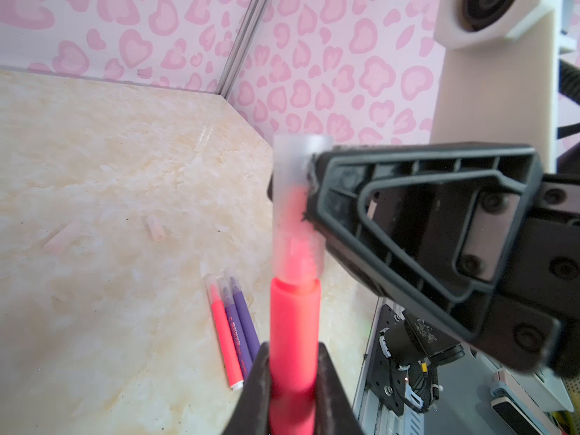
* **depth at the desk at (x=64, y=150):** 34.8 centimetres.
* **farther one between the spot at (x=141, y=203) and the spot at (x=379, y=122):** The spot at (x=379, y=122).
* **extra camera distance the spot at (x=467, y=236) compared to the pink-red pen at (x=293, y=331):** 2.2 centimetres.
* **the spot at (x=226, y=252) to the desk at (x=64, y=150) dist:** 26.5 centimetres.
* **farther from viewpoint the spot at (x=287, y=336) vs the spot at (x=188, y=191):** The spot at (x=188, y=191).
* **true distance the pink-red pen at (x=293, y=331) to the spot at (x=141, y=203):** 37.4 centimetres.
